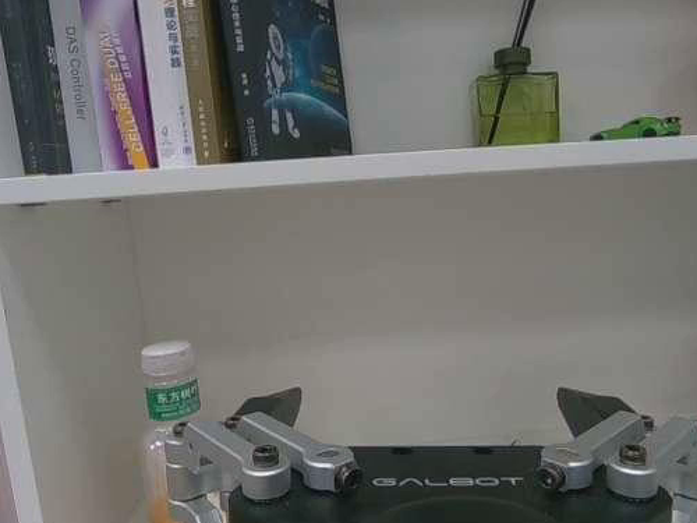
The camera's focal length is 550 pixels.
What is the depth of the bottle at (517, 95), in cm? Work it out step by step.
Physical size: about 9.2 cm
Endpoints: (475, 97), (558, 94)
Size in the image = sqrt((558 - 475)^2 + (97 - 94)^2) = 83 px
Distance = focal length * physical size / size in the image = 550 * 9.2 / 83 = 61.0 cm
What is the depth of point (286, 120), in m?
0.476
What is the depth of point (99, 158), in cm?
45.6
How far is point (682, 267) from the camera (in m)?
0.683
